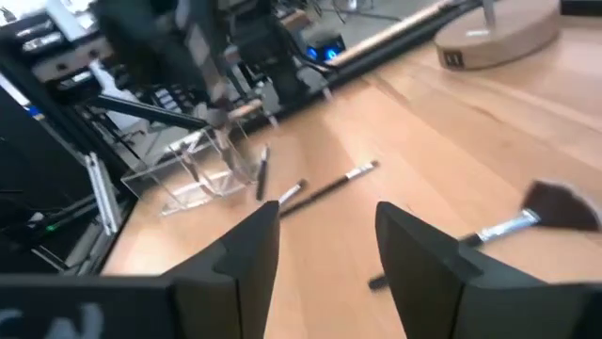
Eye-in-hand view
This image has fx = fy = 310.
**Question:** Say whether the brush at (555,208) is left of the gripper. (Y/N)
**Answer:** N.

**Question:** If the gripper moves 1 inch in the direction it points, is it still short of the brush at (555,208), or not? (Y/N)
**Answer:** Y.

